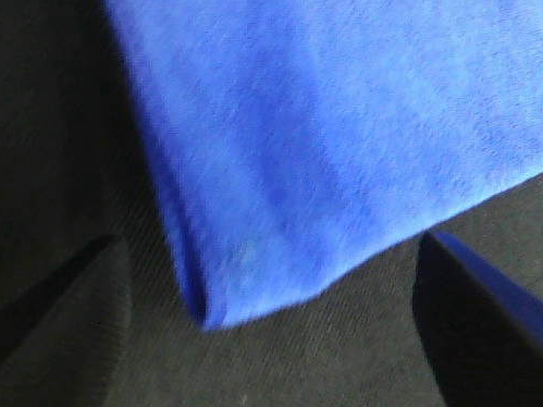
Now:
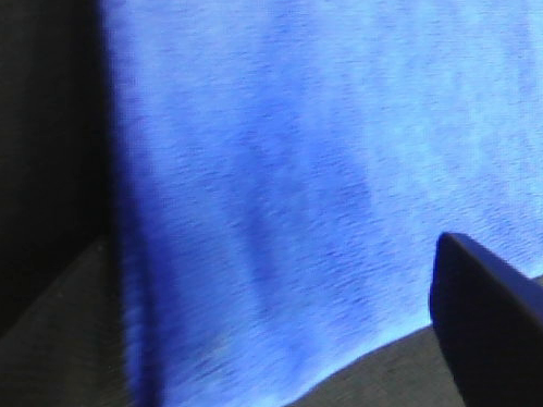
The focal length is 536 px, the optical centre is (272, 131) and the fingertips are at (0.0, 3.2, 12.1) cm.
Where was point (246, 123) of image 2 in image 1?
[244, 72]
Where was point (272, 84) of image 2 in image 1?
[262, 36]
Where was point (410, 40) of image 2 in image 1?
out of view
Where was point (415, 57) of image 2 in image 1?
out of view
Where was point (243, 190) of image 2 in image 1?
[250, 128]
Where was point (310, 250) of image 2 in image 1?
[316, 171]
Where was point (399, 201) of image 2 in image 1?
[392, 123]
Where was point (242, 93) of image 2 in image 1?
[236, 46]
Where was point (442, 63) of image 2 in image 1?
out of view
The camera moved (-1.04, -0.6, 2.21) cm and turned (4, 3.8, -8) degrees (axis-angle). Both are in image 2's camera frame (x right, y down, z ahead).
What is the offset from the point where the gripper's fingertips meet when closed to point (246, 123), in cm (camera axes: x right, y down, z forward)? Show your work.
Match in image 1: (244, 72)
Lens distortion: small
Corrected for the turn = (244, 72) rotated by (-4, -3.8, 8) degrees = (214, 104)
Parallax in x = 214 - 246 = -32 px
Pixels from centre = 214 - 272 = -58 px
Depth = (focal length * move right - pixels from centre * move ahead) / parallax = (536 * (-1.04) - (-58) * 2.21) / (-32) = (-557.44 - (-128.18)) / (-32) = -429.26 / (-32) = 13.4 cm
Right of the camera = (x - centre x) * depth / focal length = (246 - 272) * 13.4 / 536 = -0.7 cm
Down from the camera = (y - centre y) * depth / focal length = (123 - 131) * 13.4 / 536 = -0.2 cm
Offset = (right, down, depth) - fingertips = (-0.7, -0.2, 13.4) - (0.0, 3.2, 12.1) = (-0.7, -3.4, 1.3) cm
Would the fingertips close on that exact spot? no
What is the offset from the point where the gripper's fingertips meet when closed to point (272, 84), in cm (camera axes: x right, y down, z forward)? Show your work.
Match in image 1: (262, 36)
Lens distortion: small
Corrected for the turn = (262, 36) rotated by (-4, -3.8, 8) degrees = (237, 71)
Parallax in x = 237 - 272 = -35 px
Pixels from centre = 237 - 272 = -35 px
Depth = (focal length * move right - pixels from centre * move ahead) / parallax = (536 * (-1.04) - (-35) * 2.21) / (-35) = (-557.44 - (-77.35)) / (-35) = -480.09 / (-35) = 13.7 cm
Right of the camera = (x - centre x) * depth / focal length = (272 - 272) * 13.7 / 536 = 0.0 cm
Down from the camera = (y - centre y) * depth / focal length = (84 - 131) * 13.7 / 536 = -1.2 cm
Offset = (right, down, depth) - fingertips = (0.0, -1.2, 13.7) - (0.0, 3.2, 12.1) = (0.0, -4.4, 1.6) cm
Would the fingertips close on that exact spot? no
